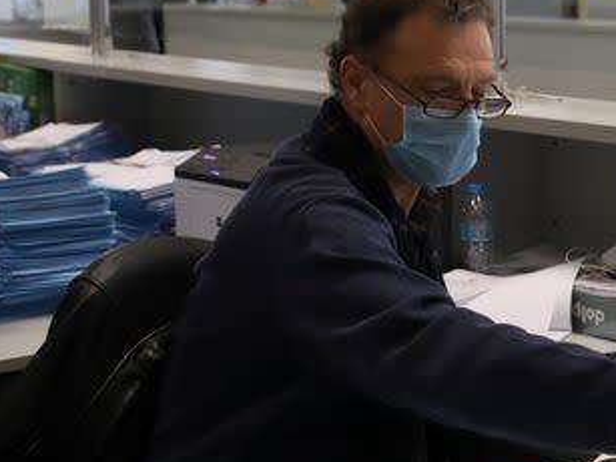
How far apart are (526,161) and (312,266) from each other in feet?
4.31

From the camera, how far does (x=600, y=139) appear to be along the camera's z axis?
99.1 inches

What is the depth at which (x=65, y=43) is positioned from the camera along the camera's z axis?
16.7 feet

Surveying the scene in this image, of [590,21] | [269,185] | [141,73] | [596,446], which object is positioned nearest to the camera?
[596,446]

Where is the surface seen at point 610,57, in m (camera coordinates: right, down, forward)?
(0.97, -0.56, 5.07)

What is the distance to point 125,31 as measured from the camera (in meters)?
6.17

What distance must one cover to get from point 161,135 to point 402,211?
7.23 ft

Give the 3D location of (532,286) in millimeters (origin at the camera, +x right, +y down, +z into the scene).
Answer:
(376, 92, 2636)

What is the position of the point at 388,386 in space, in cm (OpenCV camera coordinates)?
(8, 16, 162)

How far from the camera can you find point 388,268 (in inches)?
65.7

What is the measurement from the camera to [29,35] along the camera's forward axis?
612 centimetres

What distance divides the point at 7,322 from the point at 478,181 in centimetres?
91

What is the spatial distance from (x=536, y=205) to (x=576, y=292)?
46 cm

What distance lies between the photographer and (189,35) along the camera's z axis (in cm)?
655

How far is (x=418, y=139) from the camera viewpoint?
6.16 feet

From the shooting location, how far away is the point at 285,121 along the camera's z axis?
3609 mm

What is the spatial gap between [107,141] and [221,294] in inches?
83.5

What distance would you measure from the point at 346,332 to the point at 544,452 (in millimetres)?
568

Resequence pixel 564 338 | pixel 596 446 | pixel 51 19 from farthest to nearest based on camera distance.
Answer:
pixel 51 19 > pixel 564 338 > pixel 596 446

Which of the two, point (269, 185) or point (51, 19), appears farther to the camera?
point (51, 19)

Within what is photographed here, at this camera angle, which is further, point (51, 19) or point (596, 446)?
point (51, 19)

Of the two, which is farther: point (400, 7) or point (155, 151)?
point (155, 151)

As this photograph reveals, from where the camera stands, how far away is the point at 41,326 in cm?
296
